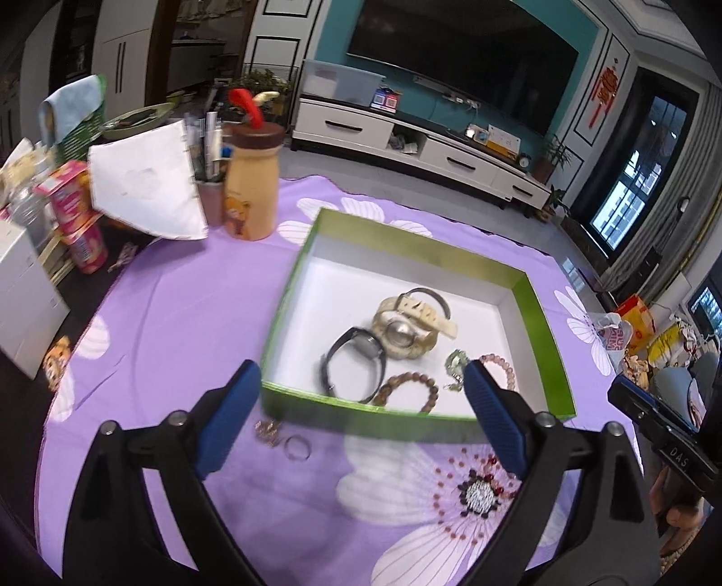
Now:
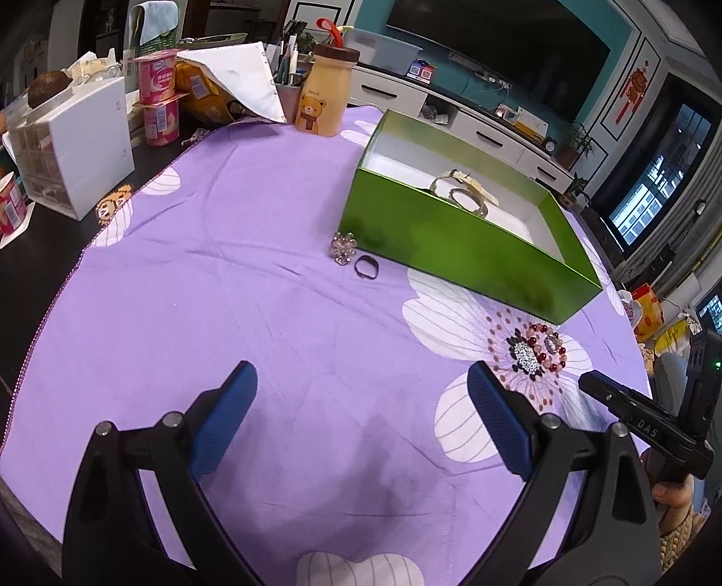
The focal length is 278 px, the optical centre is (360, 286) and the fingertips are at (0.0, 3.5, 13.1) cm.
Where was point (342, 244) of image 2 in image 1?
[267, 433]
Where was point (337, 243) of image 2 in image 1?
[262, 431]
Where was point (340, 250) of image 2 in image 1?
[266, 437]
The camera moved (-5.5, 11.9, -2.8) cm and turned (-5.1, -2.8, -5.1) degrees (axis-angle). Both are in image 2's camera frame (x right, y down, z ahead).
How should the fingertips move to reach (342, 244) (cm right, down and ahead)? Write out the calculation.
In image 1: (267, 433)
Lens distortion: too large to triangulate
Depth by eye ≈ 21.7 cm
Right of the camera = (x - centre x) · depth / focal length = (342 - 360) · 21.7 / 278 = -1.4 cm
Down from the camera = (y - centre y) · depth / focal length = (244 - 286) · 21.7 / 278 = -3.3 cm
From the fingertips = (right, down, depth) - fingertips = (-1.4, -3.3, 21.7) - (0.0, 3.5, 13.1) = (-1.4, -6.8, 8.6) cm
Would closing now pinch that exact spot? no
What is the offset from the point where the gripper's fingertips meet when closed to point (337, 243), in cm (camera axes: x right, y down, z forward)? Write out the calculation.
In image 1: (262, 431)
Lens distortion: too large to triangulate
Depth by eye ≈ 21.5 cm
Right of the camera = (x - centre x) · depth / focal length = (337 - 360) · 21.5 / 278 = -1.8 cm
Down from the camera = (y - centre y) · depth / focal length = (243 - 286) · 21.5 / 278 = -3.3 cm
From the fingertips = (right, down, depth) - fingertips = (-1.8, -3.3, 21.5) - (0.0, 3.5, 13.1) = (-1.8, -6.8, 8.4) cm
Would closing now pinch that exact spot? no
